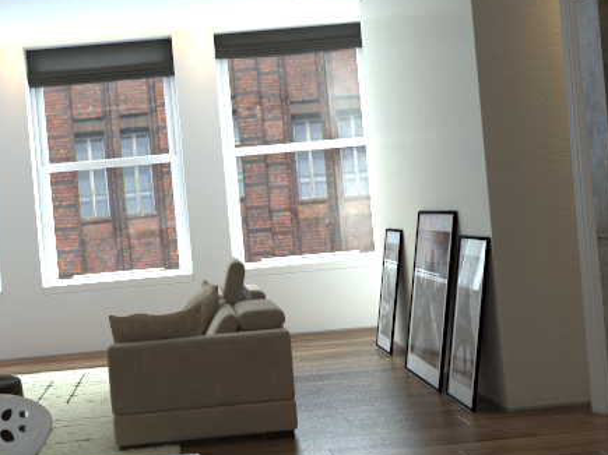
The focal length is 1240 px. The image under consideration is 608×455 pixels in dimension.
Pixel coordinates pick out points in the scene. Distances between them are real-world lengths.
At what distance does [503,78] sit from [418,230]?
2149 mm

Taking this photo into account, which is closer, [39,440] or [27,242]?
[39,440]

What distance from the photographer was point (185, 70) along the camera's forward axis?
11.9m

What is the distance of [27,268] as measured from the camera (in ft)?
38.6

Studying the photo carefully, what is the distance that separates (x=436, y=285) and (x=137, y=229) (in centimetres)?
468

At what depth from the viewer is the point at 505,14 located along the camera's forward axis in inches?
279

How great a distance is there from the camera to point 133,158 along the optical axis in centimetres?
1220

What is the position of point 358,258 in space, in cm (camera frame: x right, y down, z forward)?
(52, 30, 1207)

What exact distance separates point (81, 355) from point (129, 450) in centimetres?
515

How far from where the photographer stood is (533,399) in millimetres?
7132

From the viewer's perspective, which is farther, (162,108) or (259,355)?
(162,108)

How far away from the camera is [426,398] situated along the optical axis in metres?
7.75

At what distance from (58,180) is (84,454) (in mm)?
5815

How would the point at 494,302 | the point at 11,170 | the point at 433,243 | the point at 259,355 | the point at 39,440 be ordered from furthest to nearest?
the point at 11,170
the point at 433,243
the point at 494,302
the point at 259,355
the point at 39,440

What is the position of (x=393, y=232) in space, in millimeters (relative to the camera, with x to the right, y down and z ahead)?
(726, 39, 10232)

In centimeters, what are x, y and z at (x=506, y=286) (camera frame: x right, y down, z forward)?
(114, 33, 711)

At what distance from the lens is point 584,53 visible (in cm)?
525

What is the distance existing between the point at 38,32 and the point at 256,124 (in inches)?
96.6

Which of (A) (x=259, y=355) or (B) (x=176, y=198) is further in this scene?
(B) (x=176, y=198)

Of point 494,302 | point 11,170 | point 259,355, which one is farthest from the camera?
point 11,170

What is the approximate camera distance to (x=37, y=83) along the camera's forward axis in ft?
39.3

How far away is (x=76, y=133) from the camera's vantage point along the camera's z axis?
39.9 ft

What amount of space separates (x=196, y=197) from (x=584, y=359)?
5520mm
